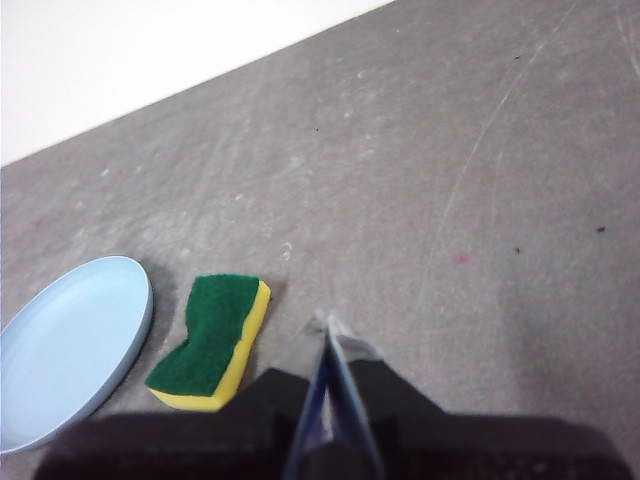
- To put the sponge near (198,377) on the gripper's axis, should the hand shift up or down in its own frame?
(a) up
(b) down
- (b) down
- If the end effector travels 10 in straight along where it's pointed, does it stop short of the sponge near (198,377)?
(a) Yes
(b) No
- (b) No
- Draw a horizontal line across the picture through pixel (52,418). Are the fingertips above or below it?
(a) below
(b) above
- (b) above
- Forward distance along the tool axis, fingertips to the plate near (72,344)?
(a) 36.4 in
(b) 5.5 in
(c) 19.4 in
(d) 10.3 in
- (d) 10.3 in
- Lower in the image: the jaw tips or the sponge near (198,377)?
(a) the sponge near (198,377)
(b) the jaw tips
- (a) the sponge near (198,377)
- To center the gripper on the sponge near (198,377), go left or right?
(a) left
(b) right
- (a) left
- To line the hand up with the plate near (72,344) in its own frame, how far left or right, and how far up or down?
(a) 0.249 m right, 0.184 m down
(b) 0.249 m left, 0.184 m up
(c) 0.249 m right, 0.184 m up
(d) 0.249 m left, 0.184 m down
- (d) 0.249 m left, 0.184 m down
